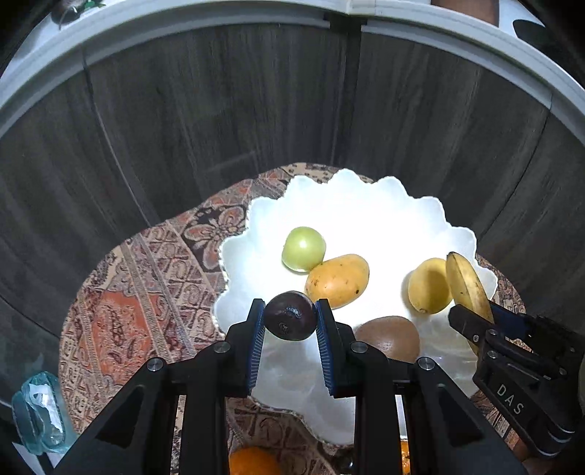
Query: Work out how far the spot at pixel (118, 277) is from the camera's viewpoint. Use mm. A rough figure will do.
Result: 240 millimeters
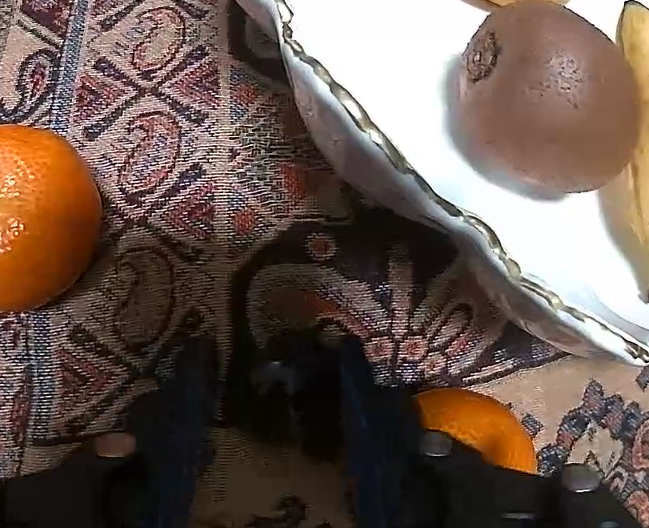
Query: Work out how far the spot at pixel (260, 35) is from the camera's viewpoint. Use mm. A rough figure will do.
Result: 151 millimeters
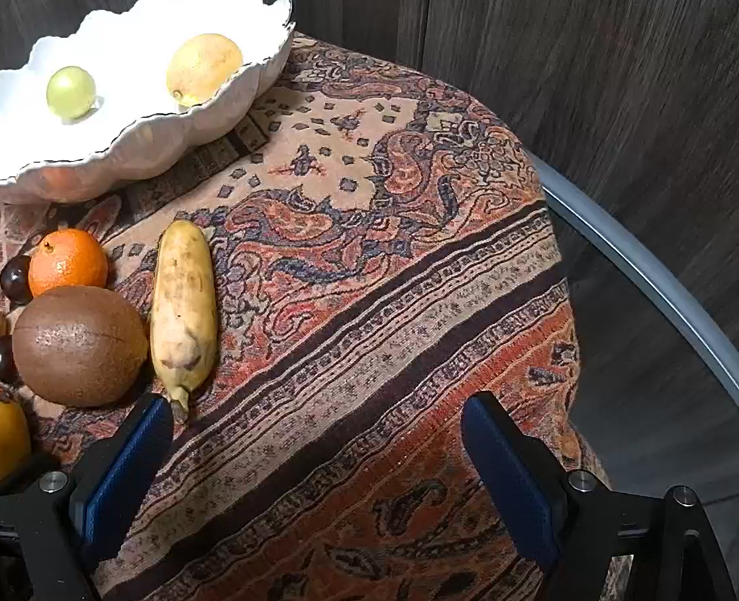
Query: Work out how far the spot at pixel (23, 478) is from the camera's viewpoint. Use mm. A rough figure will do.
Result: 111 millimeters
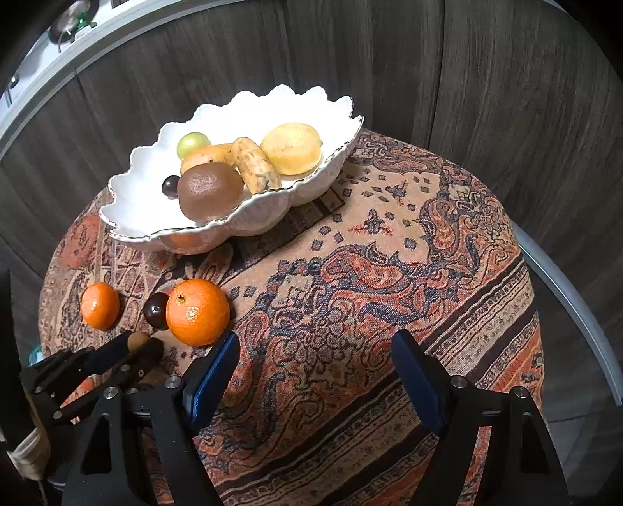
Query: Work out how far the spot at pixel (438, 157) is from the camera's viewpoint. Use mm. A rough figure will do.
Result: 244 millimeters
